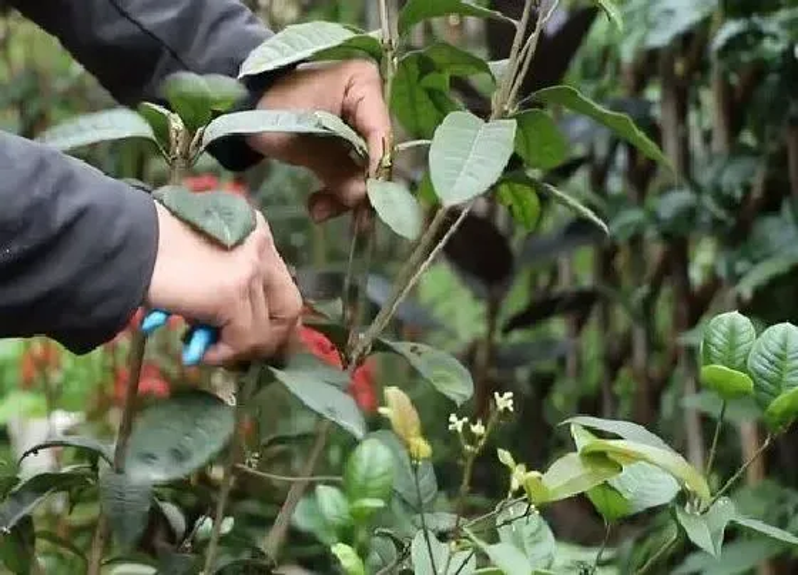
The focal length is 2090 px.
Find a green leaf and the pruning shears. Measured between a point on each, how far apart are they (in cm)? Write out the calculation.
Green leaf: pixel (282, 126), depth ≈ 138.3 cm
Pruning shears: pixel (191, 340), depth ≈ 133.6 cm
Offset in the image plane ≈ 15.1 cm
Depth offset = 138.3 − 133.6 = 4.7 cm
Total distance = √(offset in the image plane² + depth offset²) = √(15.1² + 4.7²) = 15.8 cm
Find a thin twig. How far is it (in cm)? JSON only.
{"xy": [287, 477], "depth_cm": 146.5}
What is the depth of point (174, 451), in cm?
134.3
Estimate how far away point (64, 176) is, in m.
1.292
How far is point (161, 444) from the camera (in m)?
1.346
